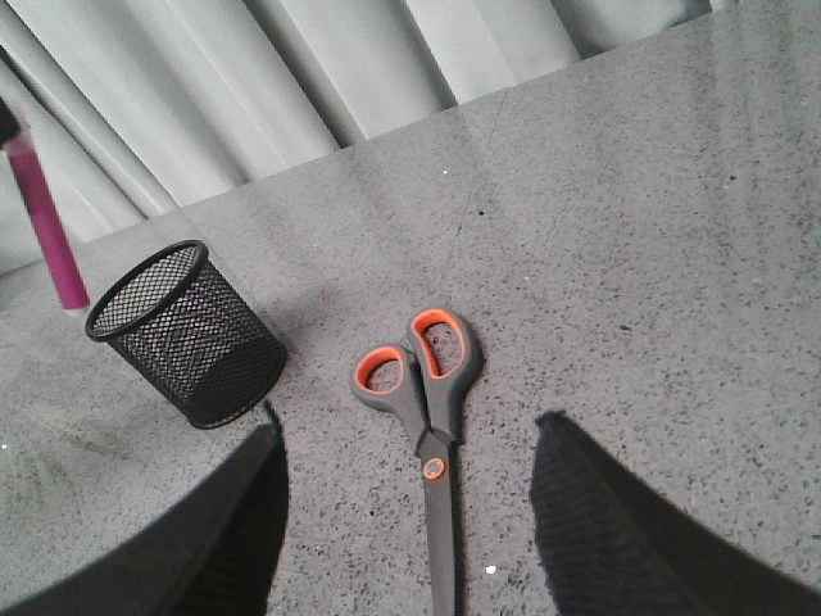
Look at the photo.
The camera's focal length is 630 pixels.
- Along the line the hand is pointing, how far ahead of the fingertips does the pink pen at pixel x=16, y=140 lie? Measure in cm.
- 25.0 centimetres along the approach axis.
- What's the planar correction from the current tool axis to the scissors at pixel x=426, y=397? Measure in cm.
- Go 0.8 centimetres right and 10.0 centimetres down.
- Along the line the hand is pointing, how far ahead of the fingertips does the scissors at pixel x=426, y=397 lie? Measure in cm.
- 19.8 centimetres along the approach axis.
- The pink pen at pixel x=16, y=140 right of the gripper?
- No.
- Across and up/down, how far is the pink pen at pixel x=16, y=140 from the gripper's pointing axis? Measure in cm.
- Move the gripper 21.0 centimetres left and 2.9 centimetres up.
